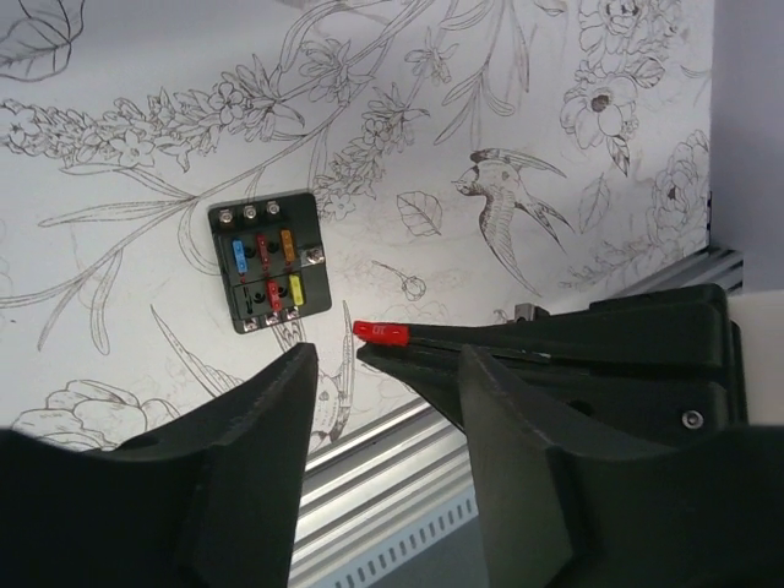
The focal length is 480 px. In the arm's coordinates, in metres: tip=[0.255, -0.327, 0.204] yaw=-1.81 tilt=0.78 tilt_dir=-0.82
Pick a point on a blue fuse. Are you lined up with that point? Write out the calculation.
Blue fuse: pixel (238, 245)
Where the gripper would land if lowered straight down: (249, 263)
Error right in the image: about -0.007 m
Error up in the image: about 0.013 m
Image right, in the arm's axes = (cos(yaw), sin(yaw)) = (cos(-1.81), sin(-1.81)) = (-0.237, -0.972)
Image up, in the arm's axes = (-sin(yaw), cos(yaw)) = (0.972, -0.237)
Move = error right * image right + error up * image up = -0.007 * (-0.237, -0.972) + 0.013 * (0.972, -0.237) = (0.014, 0.004) m
New position = tip + move = (0.255, -0.327) + (0.014, 0.004) = (0.269, -0.323) m
Distance to move = sqrt(0.014^2 + 0.004^2) = 0.015 m
Lined up (within 0.02 m)? 0.015 < 0.02, so yes
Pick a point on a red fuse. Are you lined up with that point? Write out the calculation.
Red fuse: pixel (273, 294)
Where the gripper would land if lowered straight down: (249, 263)
Error right in the image: about 0.013 m
Error up in the image: about -0.020 m
Image right, in the arm's axes = (cos(yaw), sin(yaw)) = (cos(-1.81), sin(-1.81)) = (-0.237, -0.972)
Image up, in the arm's axes = (-sin(yaw), cos(yaw)) = (0.972, -0.237)
Move = error right * image right + error up * image up = 0.013 * (-0.237, -0.972) + (-0.020) * (0.972, -0.237) = (-0.023, -0.008) m
New position = tip + move = (0.255, -0.327) + (-0.023, -0.008) = (0.232, -0.335) m
Distance to move = sqrt((-0.023)^2 + (-0.008)^2) = 0.024 m
Lined up (within 0.02 m)? 0.024 >= 0.02, so no
